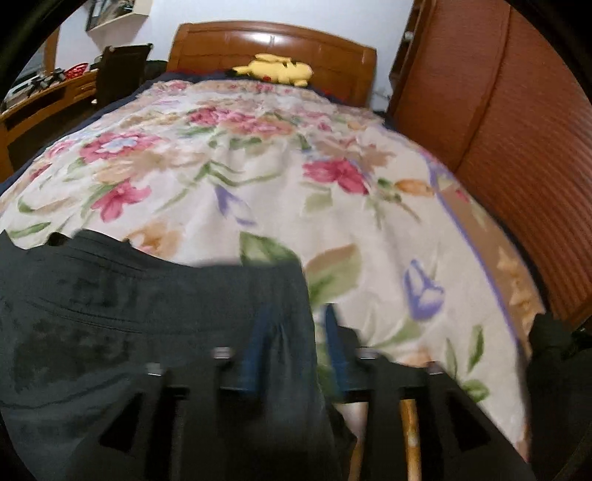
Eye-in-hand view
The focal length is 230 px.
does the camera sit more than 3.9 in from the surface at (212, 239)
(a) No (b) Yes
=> b
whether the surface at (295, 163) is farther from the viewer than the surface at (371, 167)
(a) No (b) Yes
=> a
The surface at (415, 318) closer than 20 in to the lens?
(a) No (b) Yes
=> b
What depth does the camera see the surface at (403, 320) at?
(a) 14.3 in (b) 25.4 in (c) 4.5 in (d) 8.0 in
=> d
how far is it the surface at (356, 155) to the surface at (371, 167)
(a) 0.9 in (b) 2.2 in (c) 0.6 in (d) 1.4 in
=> b
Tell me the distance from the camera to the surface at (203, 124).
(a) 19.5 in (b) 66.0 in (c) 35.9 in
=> a
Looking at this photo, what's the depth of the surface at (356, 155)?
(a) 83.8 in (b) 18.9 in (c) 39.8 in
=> b
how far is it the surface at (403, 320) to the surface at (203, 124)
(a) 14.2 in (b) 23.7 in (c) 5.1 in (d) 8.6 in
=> b
